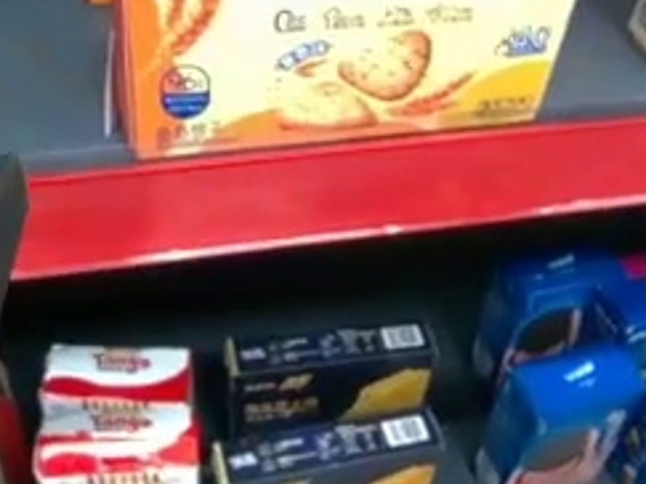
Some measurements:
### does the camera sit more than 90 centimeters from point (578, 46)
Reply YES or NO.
NO.

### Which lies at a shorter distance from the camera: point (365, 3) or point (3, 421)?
point (365, 3)

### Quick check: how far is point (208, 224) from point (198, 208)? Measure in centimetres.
0.9

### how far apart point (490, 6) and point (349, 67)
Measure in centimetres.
5.7

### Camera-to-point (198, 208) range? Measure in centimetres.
35.0

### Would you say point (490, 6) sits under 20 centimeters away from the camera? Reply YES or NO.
NO.

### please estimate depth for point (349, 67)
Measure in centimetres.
32.7

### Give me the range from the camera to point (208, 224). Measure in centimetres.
35.5

